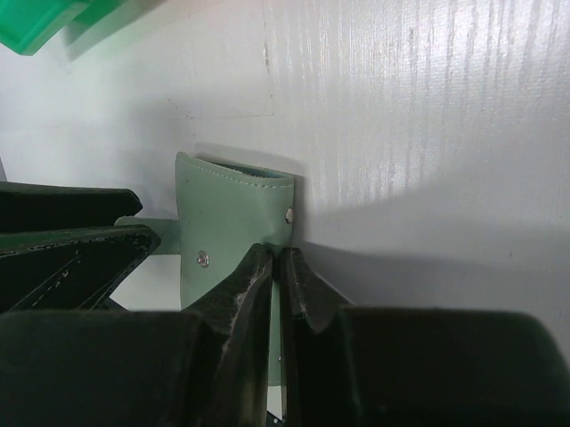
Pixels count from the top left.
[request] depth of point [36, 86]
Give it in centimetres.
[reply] 31.7 centimetres
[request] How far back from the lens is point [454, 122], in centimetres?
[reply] 9.9 centimetres
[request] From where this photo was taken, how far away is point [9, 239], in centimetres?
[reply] 13.9 centimetres
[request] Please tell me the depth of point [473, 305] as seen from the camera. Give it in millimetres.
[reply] 108 millimetres
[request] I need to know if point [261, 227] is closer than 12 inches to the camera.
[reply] yes
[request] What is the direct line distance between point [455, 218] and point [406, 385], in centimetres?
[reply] 8.8 centimetres
